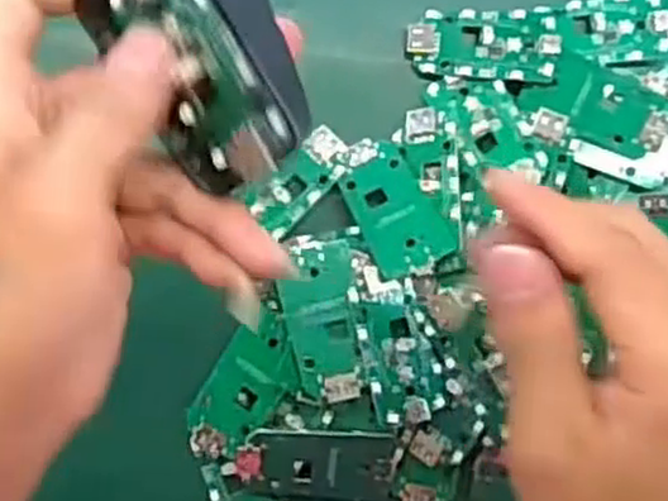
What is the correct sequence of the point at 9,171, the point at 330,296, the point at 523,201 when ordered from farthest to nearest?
1. the point at 330,296
2. the point at 523,201
3. the point at 9,171

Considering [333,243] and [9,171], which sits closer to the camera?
[9,171]

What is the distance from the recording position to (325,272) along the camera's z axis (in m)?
0.369

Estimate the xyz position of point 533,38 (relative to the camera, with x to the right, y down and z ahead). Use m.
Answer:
(0.086, -0.091, 0.390)

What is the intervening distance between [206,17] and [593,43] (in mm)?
219

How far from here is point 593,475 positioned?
0.834ft

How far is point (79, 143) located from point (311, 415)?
0.595 feet

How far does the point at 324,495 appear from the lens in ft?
1.224

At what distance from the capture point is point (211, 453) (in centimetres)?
37.8

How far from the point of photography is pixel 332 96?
394 mm

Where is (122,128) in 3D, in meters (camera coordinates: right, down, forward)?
(-0.055, -0.032, 0.239)

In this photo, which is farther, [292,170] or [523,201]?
[292,170]

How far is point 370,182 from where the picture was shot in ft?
1.256

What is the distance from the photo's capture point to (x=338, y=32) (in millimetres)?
400

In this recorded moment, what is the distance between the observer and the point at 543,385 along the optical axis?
10.08 inches

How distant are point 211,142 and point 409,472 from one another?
18.9cm

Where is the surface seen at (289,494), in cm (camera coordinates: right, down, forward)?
(-1.8, 10.0, 37.6)

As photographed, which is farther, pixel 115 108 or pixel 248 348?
pixel 248 348

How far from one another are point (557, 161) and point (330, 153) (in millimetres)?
96

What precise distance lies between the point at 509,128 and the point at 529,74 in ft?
0.083

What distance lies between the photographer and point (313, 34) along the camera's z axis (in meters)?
0.398

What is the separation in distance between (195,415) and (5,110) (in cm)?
17.9

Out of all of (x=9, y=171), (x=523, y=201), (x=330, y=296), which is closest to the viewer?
(x=9, y=171)
